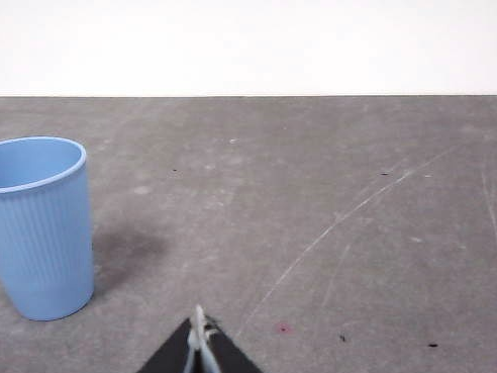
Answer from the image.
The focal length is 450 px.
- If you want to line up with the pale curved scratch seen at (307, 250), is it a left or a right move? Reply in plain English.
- Confirmed: right.
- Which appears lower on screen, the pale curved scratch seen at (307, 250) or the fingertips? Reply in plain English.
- In the shot, the fingertips appear lower than the pale curved scratch seen at (307, 250).
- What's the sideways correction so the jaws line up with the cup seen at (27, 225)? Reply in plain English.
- 9.8 centimeters left, approximately.
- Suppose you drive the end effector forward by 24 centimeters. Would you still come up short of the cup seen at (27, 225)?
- No.
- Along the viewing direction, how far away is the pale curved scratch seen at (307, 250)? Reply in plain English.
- It's roughly 36.7 centimeters from the lens.
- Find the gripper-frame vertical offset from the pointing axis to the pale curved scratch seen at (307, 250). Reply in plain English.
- You'd move 6.7 centimeters down.
